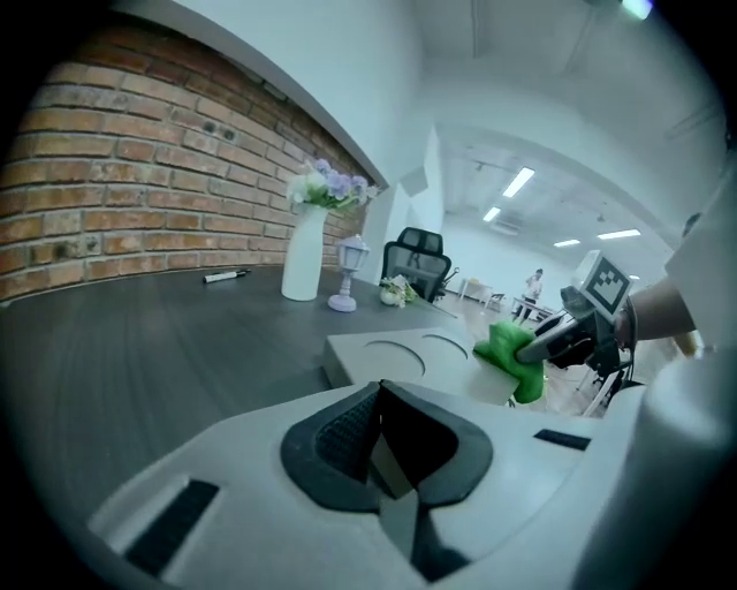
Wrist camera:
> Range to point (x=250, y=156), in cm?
Roughly 43.4 cm
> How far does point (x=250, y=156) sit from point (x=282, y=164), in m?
Roughly 0.148 m
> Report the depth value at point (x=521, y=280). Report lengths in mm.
Roughly 4876 mm
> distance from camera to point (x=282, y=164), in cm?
Roughly 56.0 cm
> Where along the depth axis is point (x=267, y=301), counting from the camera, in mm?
Roughly 372 mm
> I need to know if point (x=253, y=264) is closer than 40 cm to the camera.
No
